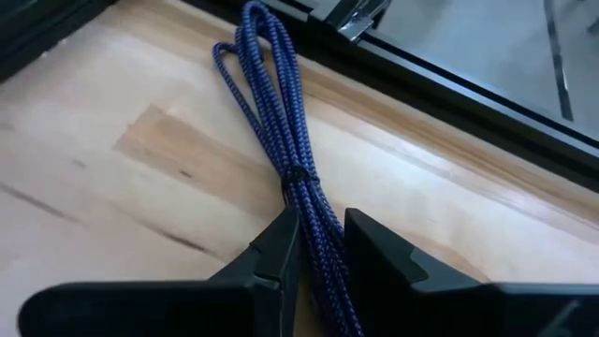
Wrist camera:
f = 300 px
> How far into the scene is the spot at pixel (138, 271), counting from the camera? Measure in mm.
The spot at pixel (138, 271) sits about 98 mm away.
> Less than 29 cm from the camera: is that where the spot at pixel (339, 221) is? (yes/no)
yes
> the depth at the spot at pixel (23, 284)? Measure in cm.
I'd say 9.0 cm.
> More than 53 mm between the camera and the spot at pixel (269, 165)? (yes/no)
yes
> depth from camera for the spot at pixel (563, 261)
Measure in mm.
About 138 mm from the camera.
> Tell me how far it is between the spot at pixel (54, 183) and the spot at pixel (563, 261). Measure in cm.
Just about 21.4 cm.
